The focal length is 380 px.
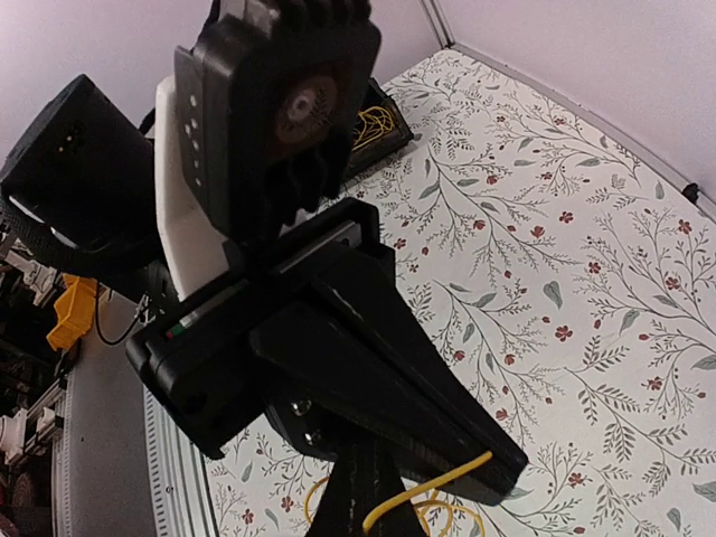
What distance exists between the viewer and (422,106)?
24.80 inches

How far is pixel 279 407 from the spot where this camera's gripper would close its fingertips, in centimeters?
3.3

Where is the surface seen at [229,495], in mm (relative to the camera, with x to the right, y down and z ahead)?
(-165, 292, 407)

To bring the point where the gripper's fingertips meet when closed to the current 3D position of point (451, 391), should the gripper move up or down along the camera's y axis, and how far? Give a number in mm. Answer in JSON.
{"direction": "up", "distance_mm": 20}

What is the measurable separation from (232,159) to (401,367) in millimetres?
64

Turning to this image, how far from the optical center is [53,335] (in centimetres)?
77.3

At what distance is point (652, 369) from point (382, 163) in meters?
0.477

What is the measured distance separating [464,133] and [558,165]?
0.533ft

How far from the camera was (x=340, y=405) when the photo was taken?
9.0 centimetres

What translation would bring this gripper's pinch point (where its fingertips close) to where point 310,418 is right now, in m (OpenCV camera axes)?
(-0.017, -0.005, 0.017)

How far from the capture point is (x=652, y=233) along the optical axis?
33.3 centimetres

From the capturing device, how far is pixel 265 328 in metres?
0.094

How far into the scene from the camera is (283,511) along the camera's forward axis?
14.45 inches

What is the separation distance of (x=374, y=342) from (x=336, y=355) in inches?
0.45

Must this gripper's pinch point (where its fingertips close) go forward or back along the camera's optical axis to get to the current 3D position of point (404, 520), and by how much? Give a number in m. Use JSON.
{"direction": "back", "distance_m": 0.034}

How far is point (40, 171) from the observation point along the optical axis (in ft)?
0.315

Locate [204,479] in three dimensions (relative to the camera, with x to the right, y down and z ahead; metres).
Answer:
(-0.212, 0.291, 0.435)

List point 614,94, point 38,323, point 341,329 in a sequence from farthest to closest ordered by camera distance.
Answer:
point 38,323 > point 614,94 > point 341,329

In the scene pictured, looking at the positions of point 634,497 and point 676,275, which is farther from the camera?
point 676,275

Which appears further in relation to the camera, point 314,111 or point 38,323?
point 38,323

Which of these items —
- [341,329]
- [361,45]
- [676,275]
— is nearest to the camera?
[361,45]

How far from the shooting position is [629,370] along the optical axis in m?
0.285

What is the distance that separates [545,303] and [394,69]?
2.123ft

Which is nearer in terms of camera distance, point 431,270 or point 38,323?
point 431,270

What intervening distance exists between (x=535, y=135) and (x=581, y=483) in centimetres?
44.0

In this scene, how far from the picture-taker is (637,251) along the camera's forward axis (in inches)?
13.18

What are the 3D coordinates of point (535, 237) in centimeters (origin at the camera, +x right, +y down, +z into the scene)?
(20.1, -3.2, 40.5)
